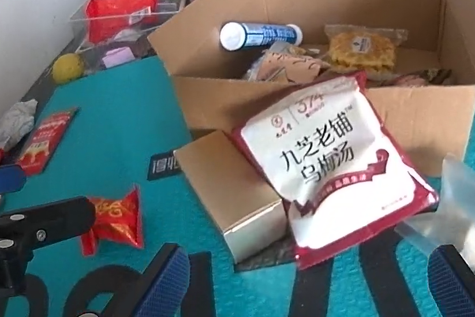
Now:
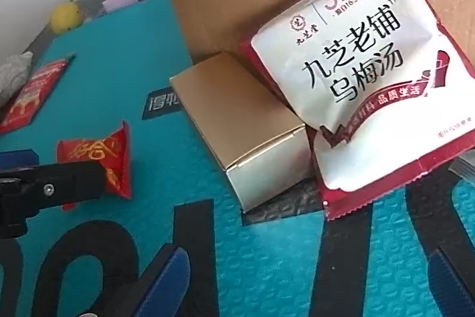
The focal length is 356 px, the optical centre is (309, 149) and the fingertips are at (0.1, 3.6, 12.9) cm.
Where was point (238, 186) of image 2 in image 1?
[230, 242]
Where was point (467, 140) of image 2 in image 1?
[404, 212]
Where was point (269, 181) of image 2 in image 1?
[255, 239]
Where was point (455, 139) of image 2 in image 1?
[394, 211]
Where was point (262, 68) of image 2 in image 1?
[249, 153]
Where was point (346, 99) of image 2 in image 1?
[312, 181]
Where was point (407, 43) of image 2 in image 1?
[357, 142]
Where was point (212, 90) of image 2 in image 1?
[209, 164]
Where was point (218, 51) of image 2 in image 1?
[212, 129]
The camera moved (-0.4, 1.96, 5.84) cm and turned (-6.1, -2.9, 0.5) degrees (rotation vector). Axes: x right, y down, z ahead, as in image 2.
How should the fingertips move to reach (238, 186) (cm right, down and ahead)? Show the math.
Same point in image 1: (230, 242)
Lens distortion: too large to triangulate
Estimated depth ≈ 16.6 cm
Right of the camera = (x - centre x) · depth / focal length = (238 - 309) · 16.6 / 356 = -3.3 cm
Down from the camera = (y - centre y) · depth / focal length = (186 - 149) · 16.6 / 356 = 1.7 cm
Offset = (right, down, depth) - fingertips = (-3.3, 1.7, 16.6) - (0.1, 3.6, 12.9) = (-3.4, -1.9, 3.7) cm
Between the fingers? no
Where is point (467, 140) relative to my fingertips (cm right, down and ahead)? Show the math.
Same point in image 1: (404, 212)
Lens distortion: too large to triangulate
Estimated depth ≈ 15.5 cm
Right of the camera ≈ 7.4 cm
Down from the camera ≈ -0.4 cm
Offset = (right, down, depth) - fingertips = (7.4, -0.4, 15.5) - (0.1, 3.6, 12.9) = (7.3, -4.0, 2.6) cm
Between the fingers? no
